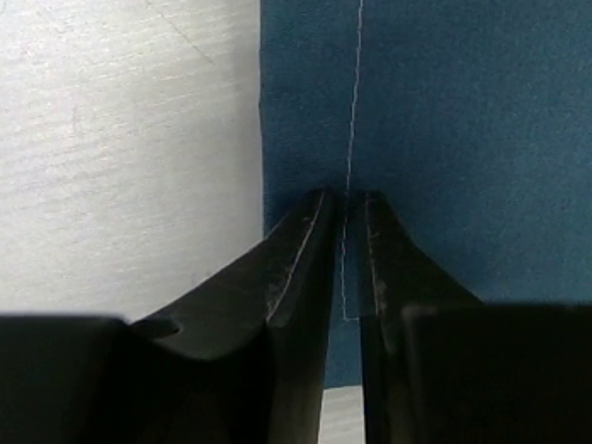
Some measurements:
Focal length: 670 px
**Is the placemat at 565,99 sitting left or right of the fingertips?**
right

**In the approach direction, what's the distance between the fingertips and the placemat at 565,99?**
0.017 meters

